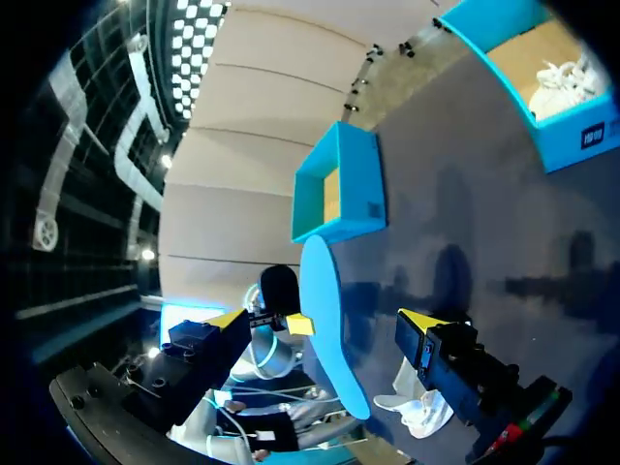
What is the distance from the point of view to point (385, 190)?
526 mm

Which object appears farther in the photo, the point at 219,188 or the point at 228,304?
the point at 228,304

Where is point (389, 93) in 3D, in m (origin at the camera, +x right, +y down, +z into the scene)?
(0.657, -1.439, 1.575)

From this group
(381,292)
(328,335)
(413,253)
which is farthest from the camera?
(381,292)

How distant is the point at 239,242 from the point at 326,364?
5.758ft

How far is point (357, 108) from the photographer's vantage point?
2.11 meters

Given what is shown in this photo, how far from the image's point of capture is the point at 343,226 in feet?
1.66

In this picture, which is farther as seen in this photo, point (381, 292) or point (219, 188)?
point (219, 188)

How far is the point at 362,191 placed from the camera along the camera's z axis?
1.621ft

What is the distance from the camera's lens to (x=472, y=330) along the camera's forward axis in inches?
2.62

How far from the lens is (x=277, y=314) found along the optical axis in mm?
303

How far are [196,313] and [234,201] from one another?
1113 millimetres

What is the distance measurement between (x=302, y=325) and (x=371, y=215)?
33.7 cm

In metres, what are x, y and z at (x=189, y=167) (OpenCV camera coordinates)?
(-1.259, -0.670, 1.530)

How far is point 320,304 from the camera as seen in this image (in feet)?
0.74

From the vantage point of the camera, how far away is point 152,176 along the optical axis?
418.1 cm

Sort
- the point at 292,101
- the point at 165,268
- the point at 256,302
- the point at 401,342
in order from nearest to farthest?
the point at 401,342 → the point at 256,302 → the point at 165,268 → the point at 292,101

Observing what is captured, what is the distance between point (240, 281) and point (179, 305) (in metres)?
0.68

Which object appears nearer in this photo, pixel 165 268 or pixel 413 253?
pixel 413 253

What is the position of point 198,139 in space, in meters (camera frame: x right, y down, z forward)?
(-1.315, -1.042, 1.658)

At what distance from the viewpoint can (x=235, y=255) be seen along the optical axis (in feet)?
5.86

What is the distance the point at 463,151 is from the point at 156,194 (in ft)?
21.13

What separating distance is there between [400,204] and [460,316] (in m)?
0.29
